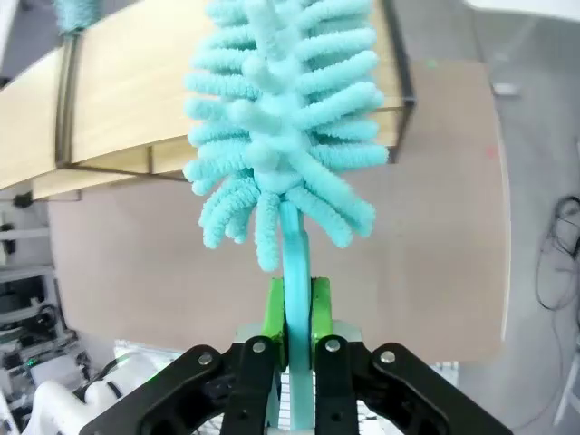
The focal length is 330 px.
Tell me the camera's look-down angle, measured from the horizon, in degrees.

76 degrees

